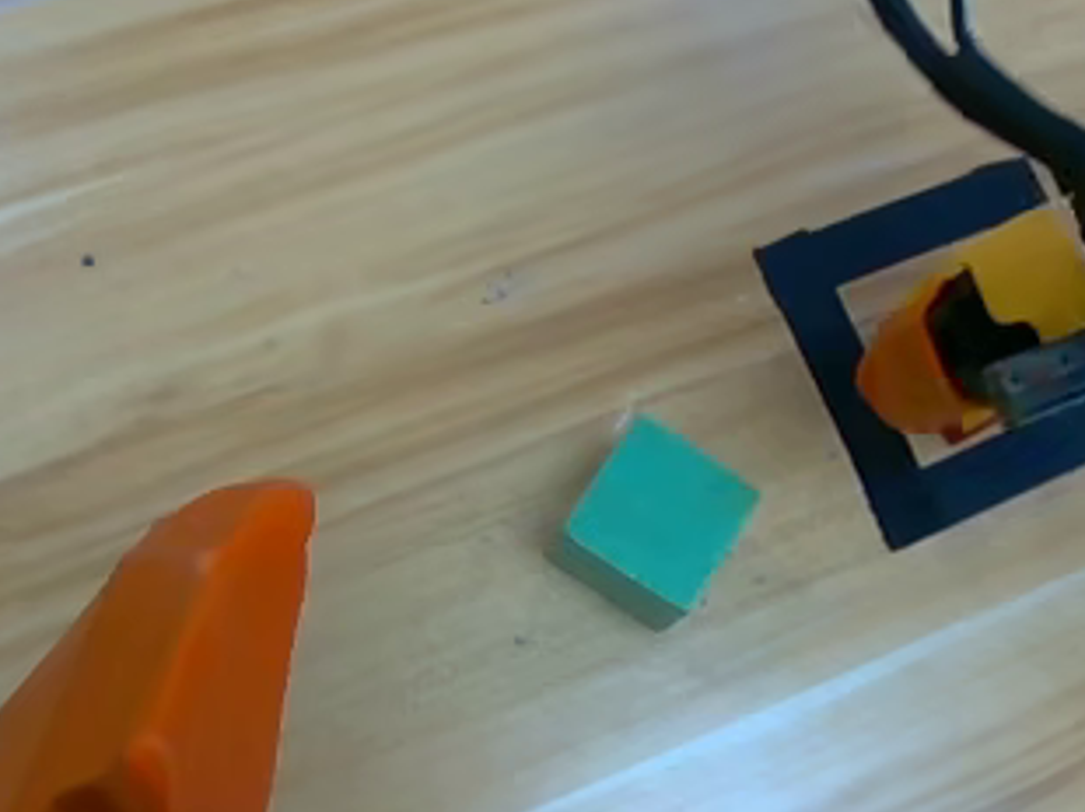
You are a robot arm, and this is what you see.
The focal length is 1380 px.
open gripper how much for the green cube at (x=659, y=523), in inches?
Approx. 1.6 in
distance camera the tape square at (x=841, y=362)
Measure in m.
Approx. 0.428 m
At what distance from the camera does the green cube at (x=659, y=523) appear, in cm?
Approx. 36.4 cm
